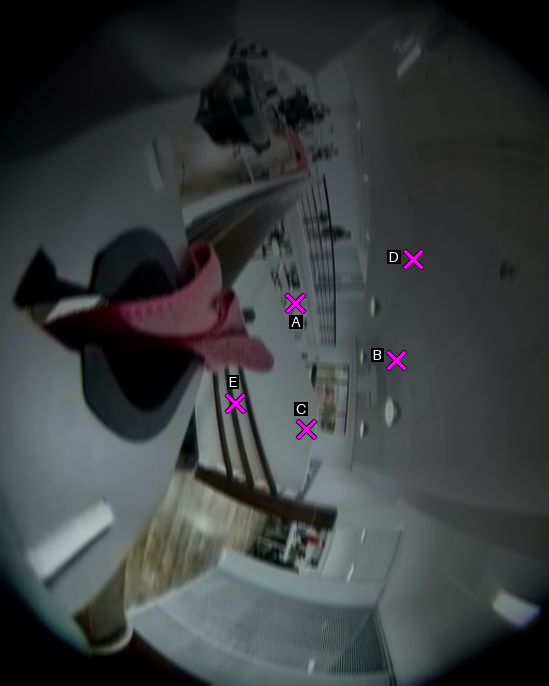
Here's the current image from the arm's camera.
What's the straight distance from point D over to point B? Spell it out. Two hundred eighty-eight centimetres.
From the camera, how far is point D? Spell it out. Three hundred eighteen centimetres.
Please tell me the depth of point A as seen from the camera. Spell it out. One thousand thirteen centimetres.
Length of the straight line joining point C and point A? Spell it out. Nine hundred fifty-three centimetres.
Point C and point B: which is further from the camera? Point B.
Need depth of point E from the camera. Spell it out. One hundred forty-two centimetres.
